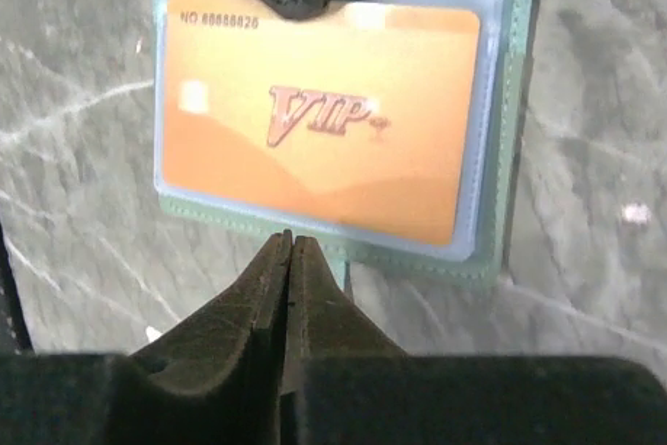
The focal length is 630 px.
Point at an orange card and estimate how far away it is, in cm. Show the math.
Location: (318, 108)
Edges: (303, 215), (323, 17)
Apparent size = √((323 − 303)² + (215 − 17)²) = 199 px
Real size ≈ 5.1 cm
Distance from the camera = focal length × real size ÷ apparent size = 630 × 5.1 ÷ 199 = 16.1 cm
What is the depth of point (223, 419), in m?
0.05
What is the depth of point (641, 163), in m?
0.13
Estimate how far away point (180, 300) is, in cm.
21.2
